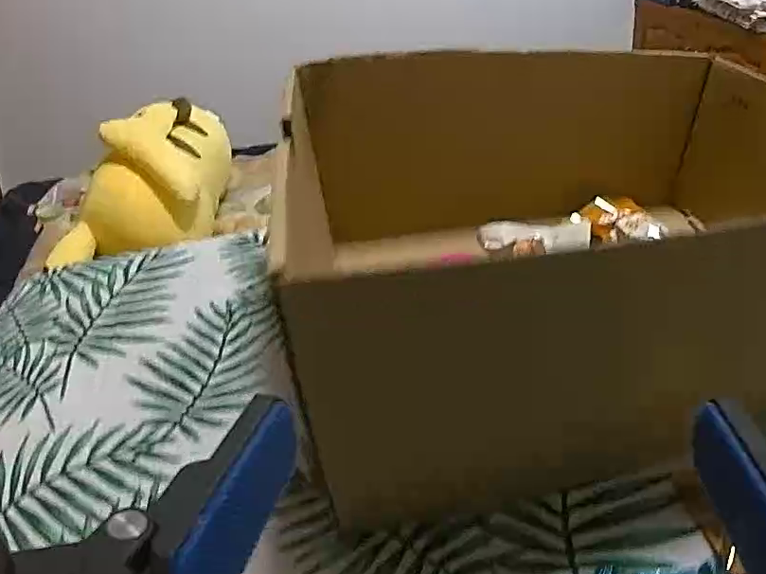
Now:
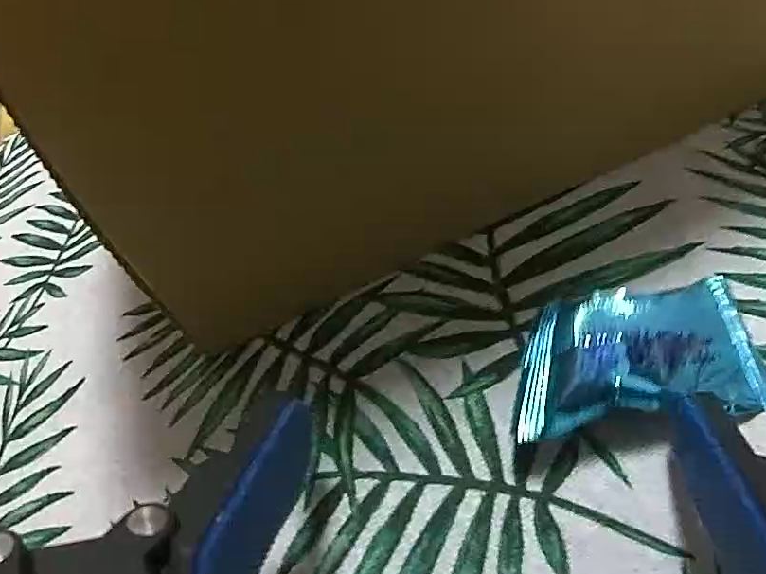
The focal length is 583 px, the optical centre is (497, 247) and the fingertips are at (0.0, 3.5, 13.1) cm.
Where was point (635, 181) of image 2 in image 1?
[670, 473]
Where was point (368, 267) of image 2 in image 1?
[477, 498]
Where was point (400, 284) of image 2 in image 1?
[497, 518]
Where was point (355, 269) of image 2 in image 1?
[468, 497]
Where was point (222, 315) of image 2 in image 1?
[368, 506]
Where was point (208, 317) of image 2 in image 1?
[357, 505]
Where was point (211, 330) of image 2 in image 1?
[355, 516]
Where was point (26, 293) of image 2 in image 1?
[155, 421]
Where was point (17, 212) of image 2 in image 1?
[144, 339]
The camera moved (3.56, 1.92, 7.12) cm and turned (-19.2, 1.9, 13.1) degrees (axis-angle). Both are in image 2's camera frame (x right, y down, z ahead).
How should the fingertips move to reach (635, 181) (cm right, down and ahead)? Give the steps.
In image 1: (670, 473)
Lens distortion: too large to triangulate
Depth by eye ~ 18.0 cm
Right of the camera ~ 4.4 cm
Down from the camera ~ -2.1 cm
Offset = (right, down, depth) - fingertips = (4.4, -2.1, 18.0) - (0.0, 3.5, 13.1) = (4.4, -5.6, 4.9) cm
Between the fingers? no
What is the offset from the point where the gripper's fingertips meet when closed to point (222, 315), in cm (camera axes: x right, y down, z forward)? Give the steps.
In image 1: (368, 506)
Lens distortion: too large to triangulate
Depth by eye ~ 14.4 cm
Right of the camera ~ -7.4 cm
Down from the camera ~ 1.8 cm
Offset = (right, down, depth) - fingertips = (-7.4, 1.8, 14.4) - (0.0, 3.5, 13.1) = (-7.4, -1.7, 1.3) cm
Between the fingers? no
